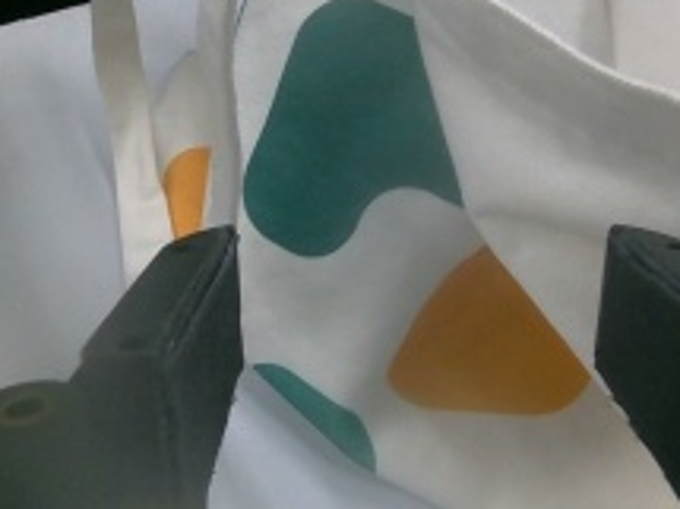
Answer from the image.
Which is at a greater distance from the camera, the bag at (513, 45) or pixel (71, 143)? Pixel (71, 143).
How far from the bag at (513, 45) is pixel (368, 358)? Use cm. 15.3cm.
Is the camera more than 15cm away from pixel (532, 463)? Yes.
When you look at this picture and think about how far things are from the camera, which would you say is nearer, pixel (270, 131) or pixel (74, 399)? Pixel (74, 399).
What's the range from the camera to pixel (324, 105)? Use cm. 24.0cm.
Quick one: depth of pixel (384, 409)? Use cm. 25.7cm.
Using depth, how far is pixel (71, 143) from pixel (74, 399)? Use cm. 35.4cm.
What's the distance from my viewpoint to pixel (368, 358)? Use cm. 24.4cm.
